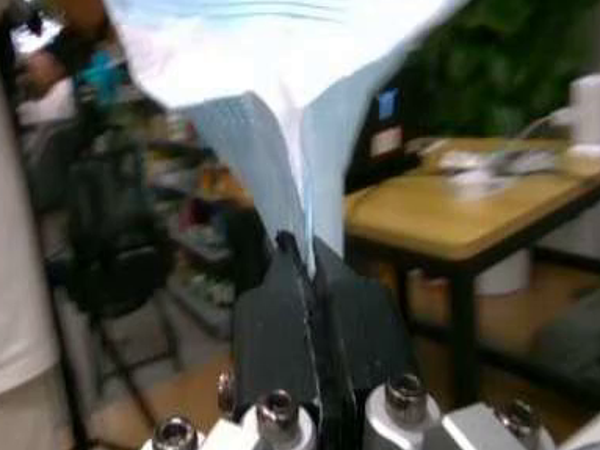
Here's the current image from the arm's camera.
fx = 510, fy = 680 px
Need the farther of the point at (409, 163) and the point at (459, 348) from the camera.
point at (409, 163)

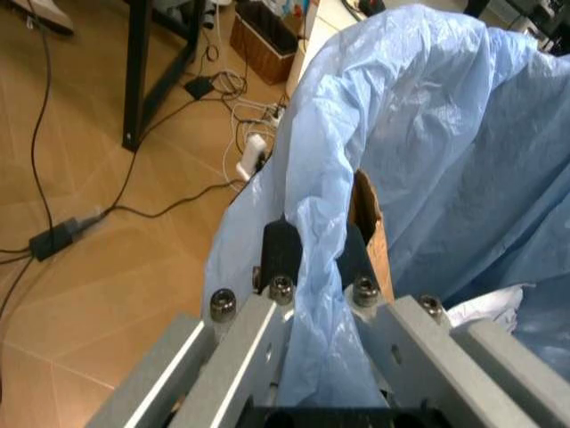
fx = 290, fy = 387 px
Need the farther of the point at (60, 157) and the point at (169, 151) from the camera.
point at (169, 151)

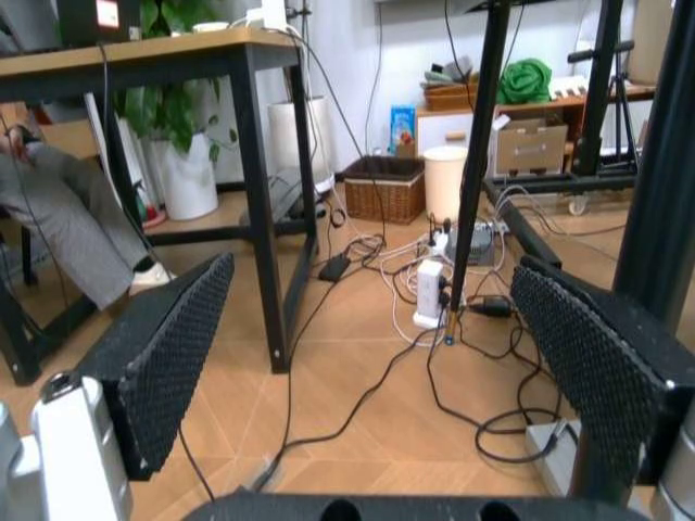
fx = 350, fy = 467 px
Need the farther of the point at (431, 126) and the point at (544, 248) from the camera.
point at (431, 126)

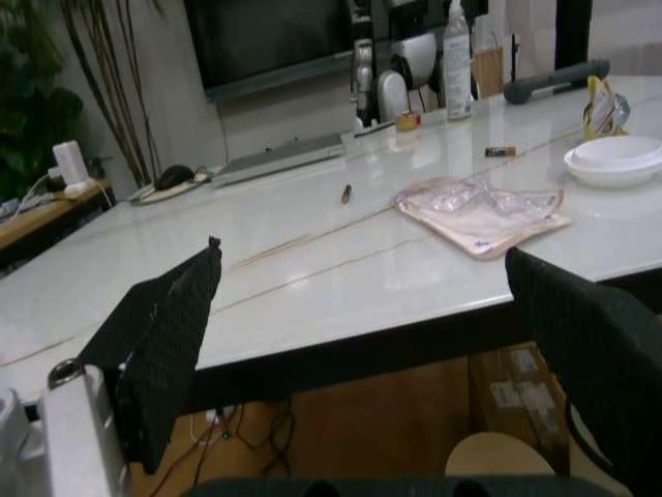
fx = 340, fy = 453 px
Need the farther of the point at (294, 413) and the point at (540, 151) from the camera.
point at (294, 413)

